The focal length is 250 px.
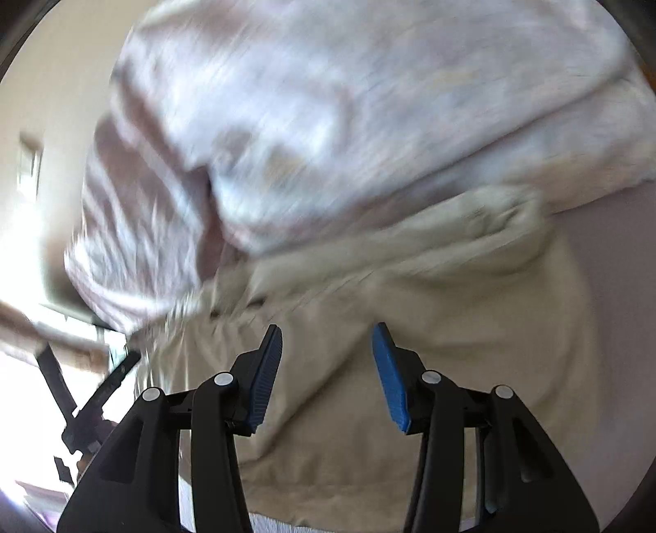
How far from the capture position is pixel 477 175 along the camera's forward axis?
0.185 meters

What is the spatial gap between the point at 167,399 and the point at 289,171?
0.193 meters

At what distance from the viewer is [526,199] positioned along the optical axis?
0.482 feet

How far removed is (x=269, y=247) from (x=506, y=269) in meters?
0.235

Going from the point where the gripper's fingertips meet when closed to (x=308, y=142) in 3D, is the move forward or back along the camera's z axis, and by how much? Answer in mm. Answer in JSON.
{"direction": "forward", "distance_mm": 57}

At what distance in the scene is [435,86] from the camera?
5.01 inches

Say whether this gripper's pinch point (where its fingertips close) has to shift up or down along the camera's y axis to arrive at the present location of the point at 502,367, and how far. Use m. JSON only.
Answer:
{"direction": "down", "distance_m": 0.024}

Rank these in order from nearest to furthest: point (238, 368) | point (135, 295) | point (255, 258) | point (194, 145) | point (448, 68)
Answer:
point (238, 368)
point (448, 68)
point (194, 145)
point (255, 258)
point (135, 295)

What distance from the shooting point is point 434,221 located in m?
0.172

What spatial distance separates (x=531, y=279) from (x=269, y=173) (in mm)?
238

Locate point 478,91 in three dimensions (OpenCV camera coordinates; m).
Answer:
(0.105, -0.123, 0.120)

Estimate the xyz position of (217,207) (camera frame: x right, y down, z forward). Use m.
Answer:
(-0.124, -0.068, 0.259)

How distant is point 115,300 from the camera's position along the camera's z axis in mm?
395

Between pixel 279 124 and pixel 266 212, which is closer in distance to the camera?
pixel 279 124

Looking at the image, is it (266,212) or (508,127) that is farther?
(266,212)

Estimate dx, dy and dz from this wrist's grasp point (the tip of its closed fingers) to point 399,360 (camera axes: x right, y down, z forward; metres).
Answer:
(0.025, -0.003, -0.045)

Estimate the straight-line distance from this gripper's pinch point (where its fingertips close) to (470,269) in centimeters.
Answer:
10.8

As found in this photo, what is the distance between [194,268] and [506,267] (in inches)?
13.66

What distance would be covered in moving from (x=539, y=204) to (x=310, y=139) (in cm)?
19.8

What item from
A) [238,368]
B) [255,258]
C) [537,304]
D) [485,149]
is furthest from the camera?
[255,258]

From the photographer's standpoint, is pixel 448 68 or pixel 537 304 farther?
pixel 537 304

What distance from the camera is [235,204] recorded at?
240 mm

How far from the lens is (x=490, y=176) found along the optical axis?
0.177 metres

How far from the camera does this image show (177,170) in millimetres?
239

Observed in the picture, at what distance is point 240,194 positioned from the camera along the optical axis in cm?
23.0

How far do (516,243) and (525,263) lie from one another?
2.1cm

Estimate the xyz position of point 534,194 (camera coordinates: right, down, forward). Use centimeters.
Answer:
(16.9, -6.0, 14.8)
